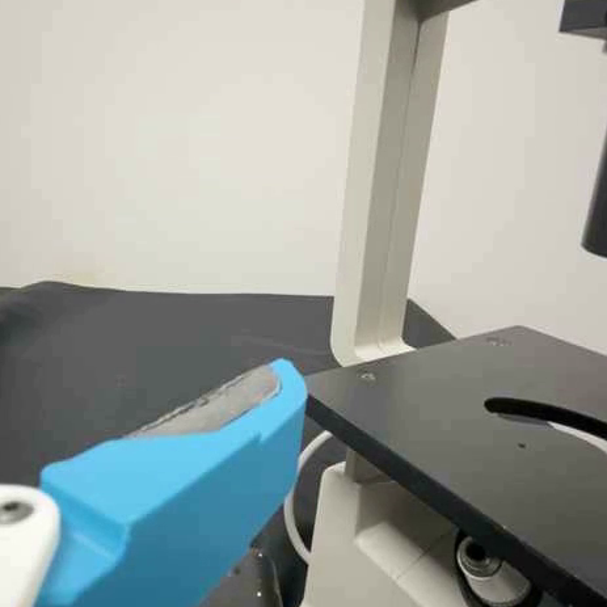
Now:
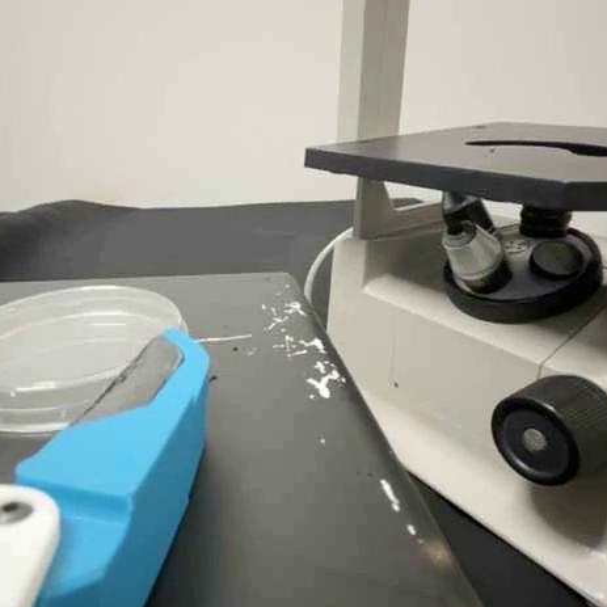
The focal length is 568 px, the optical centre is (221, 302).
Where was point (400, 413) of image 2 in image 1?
out of view
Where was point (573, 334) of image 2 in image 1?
out of view
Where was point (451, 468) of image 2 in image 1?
out of view
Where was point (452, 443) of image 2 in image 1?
out of view
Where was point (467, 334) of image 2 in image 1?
out of view
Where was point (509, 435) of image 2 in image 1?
out of view
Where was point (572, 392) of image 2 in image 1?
out of view
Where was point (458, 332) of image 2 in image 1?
out of view
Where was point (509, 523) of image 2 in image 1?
out of view
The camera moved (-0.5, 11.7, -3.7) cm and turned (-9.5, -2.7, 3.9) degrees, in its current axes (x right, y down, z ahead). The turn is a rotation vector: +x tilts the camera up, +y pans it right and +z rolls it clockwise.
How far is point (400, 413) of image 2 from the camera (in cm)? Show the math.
Same point in image 1: out of view, so can't triangulate
Depth by eye ≈ 36.8 cm
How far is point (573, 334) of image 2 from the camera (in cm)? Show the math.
Same point in image 1: out of view, so can't triangulate
Depth by eye ≈ 29.2 cm
